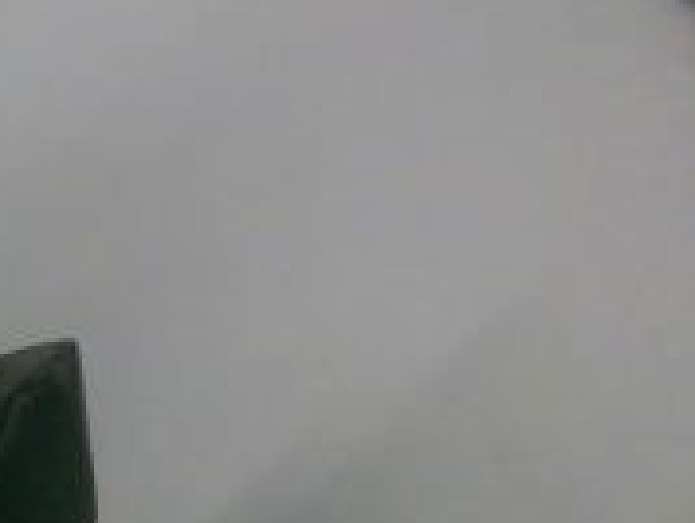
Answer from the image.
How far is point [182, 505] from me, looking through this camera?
0.139 m.
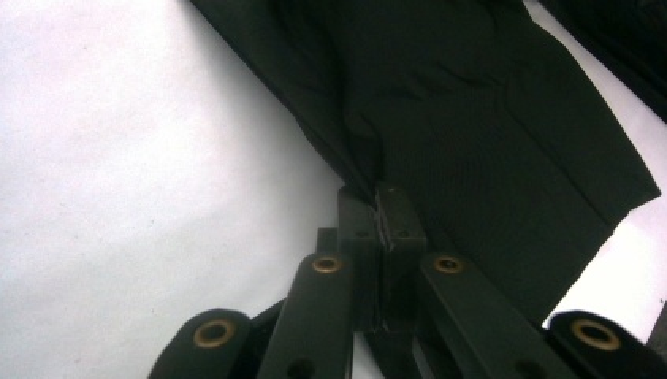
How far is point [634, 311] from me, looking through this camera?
0.170 m.
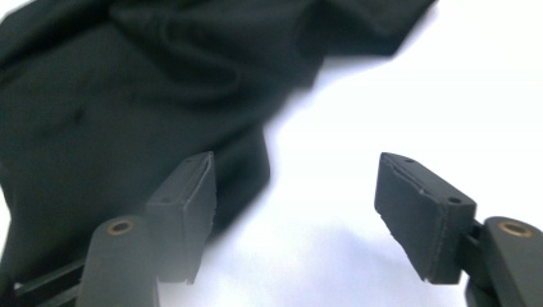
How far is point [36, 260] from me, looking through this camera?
0.103 m.
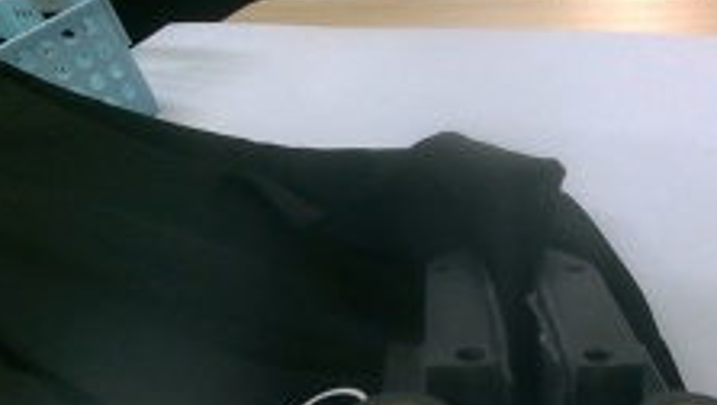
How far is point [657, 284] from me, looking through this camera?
0.221 m.
